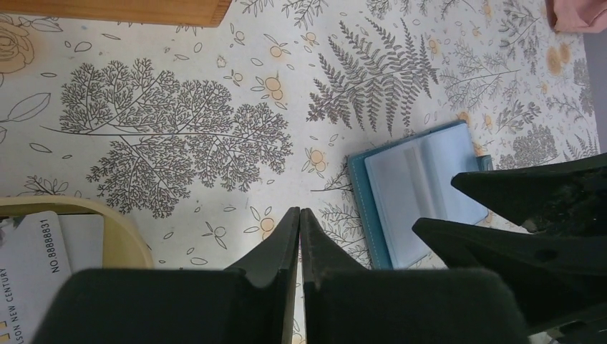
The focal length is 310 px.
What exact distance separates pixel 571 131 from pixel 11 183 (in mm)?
602

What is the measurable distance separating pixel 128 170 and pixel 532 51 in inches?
18.81

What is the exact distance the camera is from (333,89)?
0.781 feet

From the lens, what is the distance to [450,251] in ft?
0.620

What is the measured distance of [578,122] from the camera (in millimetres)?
449

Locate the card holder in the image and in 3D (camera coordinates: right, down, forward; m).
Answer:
[415,194], at (0.093, 0.016, 0.259)

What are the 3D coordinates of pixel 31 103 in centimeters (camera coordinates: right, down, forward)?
(-13.4, -3.5, 14.9)

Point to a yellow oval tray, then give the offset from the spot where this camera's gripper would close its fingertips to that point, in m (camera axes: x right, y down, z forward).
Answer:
(122, 229), offset (-0.085, 0.007, -0.004)

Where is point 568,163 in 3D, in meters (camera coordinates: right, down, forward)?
(0.159, -0.007, 0.184)

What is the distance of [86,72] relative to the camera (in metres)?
0.161

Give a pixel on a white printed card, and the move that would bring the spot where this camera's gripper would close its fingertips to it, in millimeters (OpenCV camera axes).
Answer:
(36, 266), offset (-125, 24, -5)

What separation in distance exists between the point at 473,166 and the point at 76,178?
313 mm

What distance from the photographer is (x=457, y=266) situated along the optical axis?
192mm

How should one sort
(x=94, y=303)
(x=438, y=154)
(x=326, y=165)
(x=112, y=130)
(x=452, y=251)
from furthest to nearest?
(x=438, y=154), (x=326, y=165), (x=452, y=251), (x=112, y=130), (x=94, y=303)

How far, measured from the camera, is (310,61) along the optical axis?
22.9 cm

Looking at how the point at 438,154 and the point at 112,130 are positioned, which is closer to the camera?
the point at 112,130

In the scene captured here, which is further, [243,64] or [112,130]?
[243,64]

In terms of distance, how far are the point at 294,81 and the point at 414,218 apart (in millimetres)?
148

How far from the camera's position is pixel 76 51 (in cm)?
16.0

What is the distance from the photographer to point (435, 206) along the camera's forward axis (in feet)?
0.890
